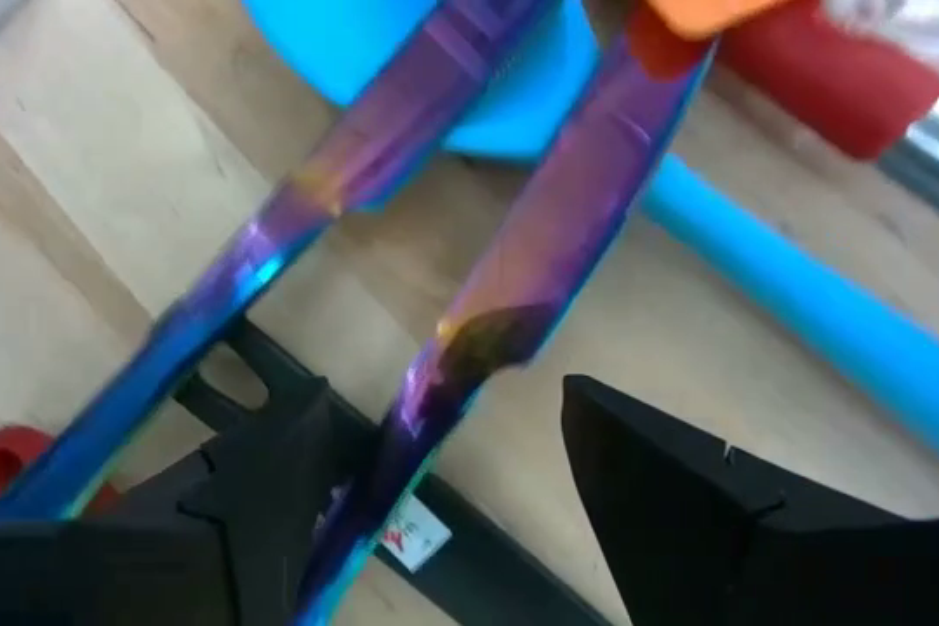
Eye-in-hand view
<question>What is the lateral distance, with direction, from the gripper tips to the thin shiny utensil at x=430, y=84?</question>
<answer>left 0.006 m</answer>
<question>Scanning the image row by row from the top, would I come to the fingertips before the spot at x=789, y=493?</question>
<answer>yes</answer>
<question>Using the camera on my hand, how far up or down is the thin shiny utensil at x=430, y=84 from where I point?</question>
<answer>up 0.059 m</answer>
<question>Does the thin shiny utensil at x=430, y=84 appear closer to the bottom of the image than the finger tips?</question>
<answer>no</answer>
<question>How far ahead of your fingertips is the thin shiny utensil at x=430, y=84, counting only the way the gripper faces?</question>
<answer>roughly 0.027 m</answer>
